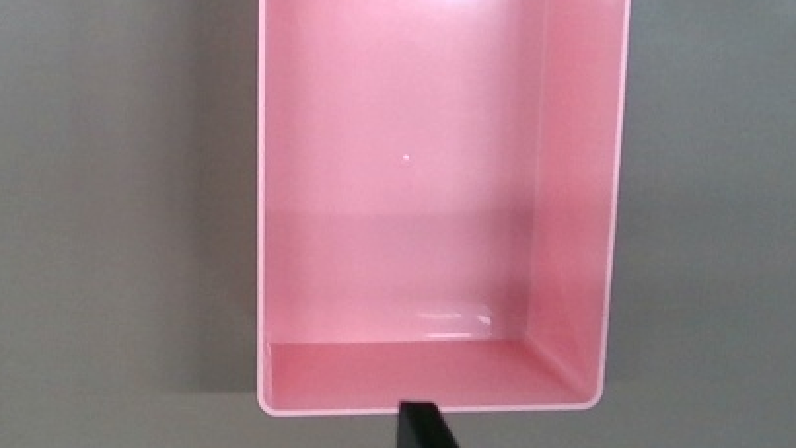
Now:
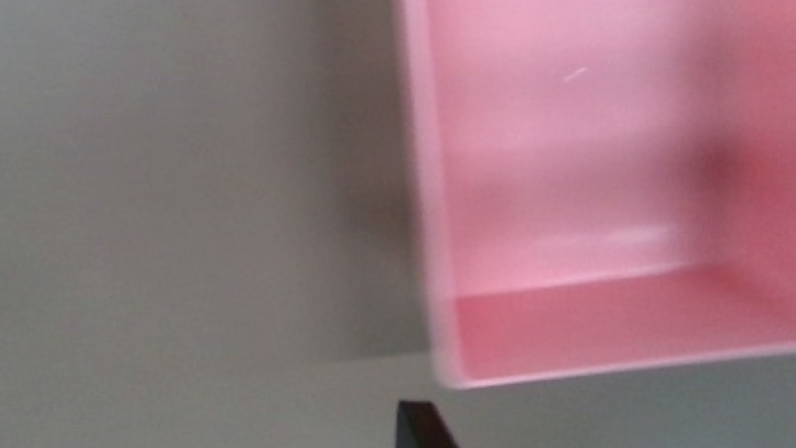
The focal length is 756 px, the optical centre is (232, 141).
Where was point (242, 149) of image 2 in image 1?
[109, 185]
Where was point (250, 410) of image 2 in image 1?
[85, 430]
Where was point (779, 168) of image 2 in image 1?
[558, 260]
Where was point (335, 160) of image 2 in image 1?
[190, 207]
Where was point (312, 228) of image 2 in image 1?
[162, 266]
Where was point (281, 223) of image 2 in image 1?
[135, 257]
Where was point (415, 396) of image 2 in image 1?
[238, 434]
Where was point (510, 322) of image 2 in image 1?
[323, 369]
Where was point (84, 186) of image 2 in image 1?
out of view
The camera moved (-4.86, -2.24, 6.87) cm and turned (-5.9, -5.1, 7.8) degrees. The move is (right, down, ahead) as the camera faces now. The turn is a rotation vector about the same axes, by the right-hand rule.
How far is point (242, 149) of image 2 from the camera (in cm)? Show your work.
Same point in image 1: (109, 185)
Lens distortion: small
Corrected for the turn = (109, 185) rotated by (5.9, 5.1, -7.8) degrees = (179, 119)
Parallax in x = 179 - 242 = -63 px
Pixels from centre = 179 - 232 = -53 px
Depth = (focal length * move right - pixels from centre * move ahead) / parallax = (756 * (-4.86) - (-53) * 6.87) / (-63) = (-3674.16 - (-364.11)) / (-63) = -3310.05 / (-63) = 52.5 cm
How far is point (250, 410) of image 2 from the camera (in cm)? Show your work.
Same point in image 1: (85, 430)
Lens distortion: small
Corrected for the turn = (85, 430) rotated by (5.9, 5.1, -7.8) degrees = (191, 353)
Parallax in x = 191 - 250 = -59 px
Pixels from centre = 191 - 232 = -41 px
Depth = (focal length * move right - pixels from centre * move ahead) / parallax = (756 * (-4.86) - (-41) * 6.87) / (-59) = (-3674.16 - (-281.67)) / (-59) = -3392.49 / (-59) = 57.5 cm
